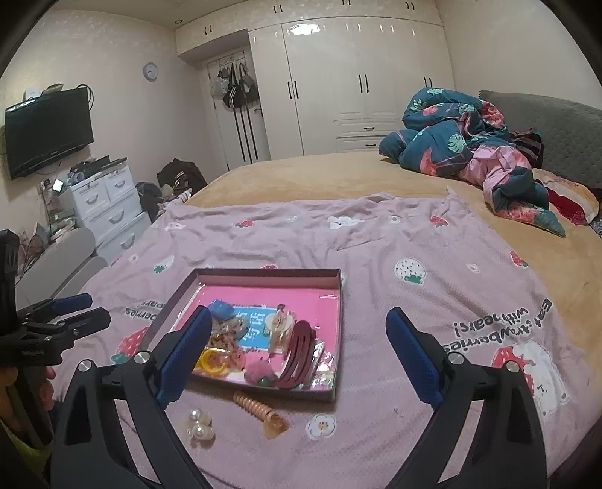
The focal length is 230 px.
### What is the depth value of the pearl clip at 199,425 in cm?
Approximately 19.0 cm.

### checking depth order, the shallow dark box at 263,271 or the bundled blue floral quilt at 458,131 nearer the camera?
The shallow dark box.

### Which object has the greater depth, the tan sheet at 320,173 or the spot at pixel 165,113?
The spot at pixel 165,113.

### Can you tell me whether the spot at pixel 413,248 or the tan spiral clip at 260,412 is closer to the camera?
The tan spiral clip at 260,412.

